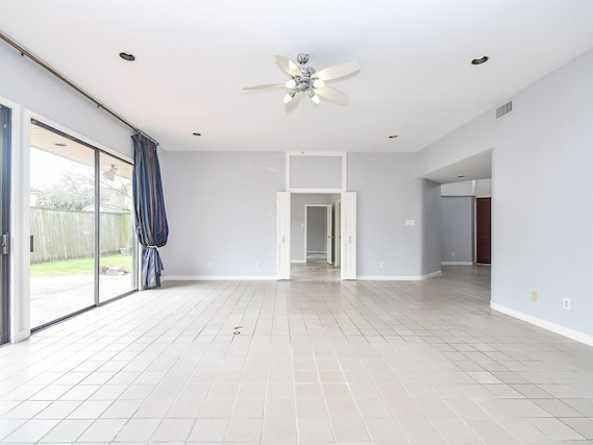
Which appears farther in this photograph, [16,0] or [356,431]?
[16,0]

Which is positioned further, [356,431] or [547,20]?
[547,20]

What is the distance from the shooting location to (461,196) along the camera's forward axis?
974cm

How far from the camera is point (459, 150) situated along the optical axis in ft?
16.9

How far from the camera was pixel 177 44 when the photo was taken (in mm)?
2749

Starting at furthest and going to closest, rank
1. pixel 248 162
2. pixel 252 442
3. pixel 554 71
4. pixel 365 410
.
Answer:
pixel 248 162 → pixel 554 71 → pixel 365 410 → pixel 252 442

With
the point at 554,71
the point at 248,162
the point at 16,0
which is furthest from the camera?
the point at 248,162

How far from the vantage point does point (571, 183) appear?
10.3 feet

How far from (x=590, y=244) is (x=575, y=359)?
1111mm

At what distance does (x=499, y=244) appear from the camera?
13.7 ft

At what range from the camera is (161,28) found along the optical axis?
8.30 ft

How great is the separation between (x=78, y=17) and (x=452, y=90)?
12.8 feet

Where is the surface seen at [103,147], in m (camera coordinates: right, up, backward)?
(-2.82, 1.10, -4.34)

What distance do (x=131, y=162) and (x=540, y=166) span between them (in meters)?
5.92

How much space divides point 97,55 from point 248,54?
150 cm

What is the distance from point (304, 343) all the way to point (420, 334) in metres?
1.29

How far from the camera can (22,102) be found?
2.94m

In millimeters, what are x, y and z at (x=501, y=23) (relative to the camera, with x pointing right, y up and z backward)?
(1690, 1642, -2495)

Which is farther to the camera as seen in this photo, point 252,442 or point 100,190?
point 100,190

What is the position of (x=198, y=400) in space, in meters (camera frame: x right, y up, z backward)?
(-0.64, -1.16, -1.95)

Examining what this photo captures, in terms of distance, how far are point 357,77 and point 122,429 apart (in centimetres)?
368

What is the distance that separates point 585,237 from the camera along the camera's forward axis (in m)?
3.00

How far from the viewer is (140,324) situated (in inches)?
138
